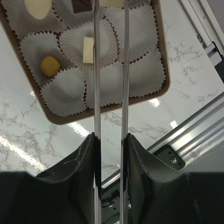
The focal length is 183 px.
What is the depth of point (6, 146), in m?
0.33
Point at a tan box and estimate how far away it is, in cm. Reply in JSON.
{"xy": [163, 52], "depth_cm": 25.0}
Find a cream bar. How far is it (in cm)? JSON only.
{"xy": [89, 49], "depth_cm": 26.1}
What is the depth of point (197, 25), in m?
0.29
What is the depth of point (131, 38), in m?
0.25
